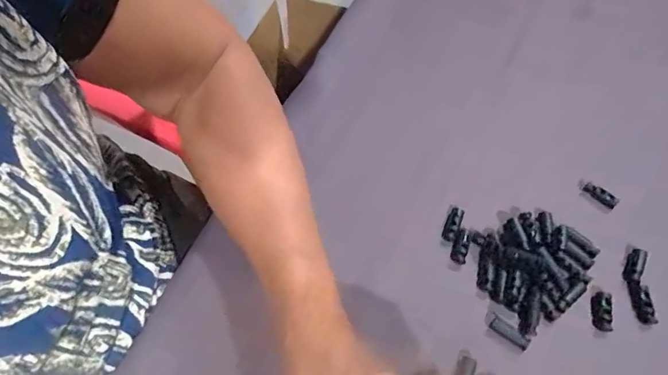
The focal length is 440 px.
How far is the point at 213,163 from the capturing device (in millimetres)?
292

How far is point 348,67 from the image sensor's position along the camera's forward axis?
37.7 centimetres

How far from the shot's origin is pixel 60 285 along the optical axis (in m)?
0.225

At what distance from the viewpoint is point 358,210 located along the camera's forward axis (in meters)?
0.536

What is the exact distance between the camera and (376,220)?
53.4 centimetres

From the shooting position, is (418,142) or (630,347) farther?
(630,347)

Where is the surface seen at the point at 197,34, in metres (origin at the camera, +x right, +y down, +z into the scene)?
(-0.093, -0.104, 0.301)

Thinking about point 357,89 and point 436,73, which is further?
point 357,89

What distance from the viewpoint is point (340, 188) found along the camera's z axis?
527mm

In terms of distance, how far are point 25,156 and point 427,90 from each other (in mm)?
264

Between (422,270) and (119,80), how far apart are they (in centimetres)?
40.2

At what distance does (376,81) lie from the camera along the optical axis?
36.7cm

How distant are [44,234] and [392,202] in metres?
0.361

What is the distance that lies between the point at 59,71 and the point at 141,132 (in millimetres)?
187

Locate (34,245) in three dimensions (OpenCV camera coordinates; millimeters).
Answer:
(-141, 27, 208)

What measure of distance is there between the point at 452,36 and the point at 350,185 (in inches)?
10.77

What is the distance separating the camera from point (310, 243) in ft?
0.852

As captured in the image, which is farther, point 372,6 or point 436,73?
point 436,73

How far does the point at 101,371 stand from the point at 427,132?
0.311m

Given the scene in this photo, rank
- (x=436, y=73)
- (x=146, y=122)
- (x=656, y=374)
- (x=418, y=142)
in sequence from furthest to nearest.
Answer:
(x=656, y=374) → (x=418, y=142) → (x=146, y=122) → (x=436, y=73)

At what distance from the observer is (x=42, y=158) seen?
0.209m

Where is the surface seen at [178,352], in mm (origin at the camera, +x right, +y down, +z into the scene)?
(-100, 106, 282)

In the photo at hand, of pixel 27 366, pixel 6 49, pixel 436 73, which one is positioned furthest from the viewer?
pixel 436 73
